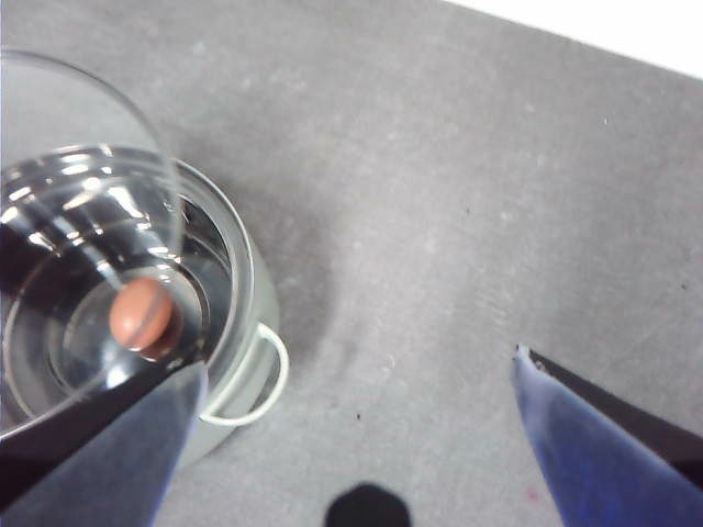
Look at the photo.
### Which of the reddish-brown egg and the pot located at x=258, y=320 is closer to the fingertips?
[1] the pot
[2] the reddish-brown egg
1

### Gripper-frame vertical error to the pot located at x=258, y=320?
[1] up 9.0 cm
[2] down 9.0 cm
2

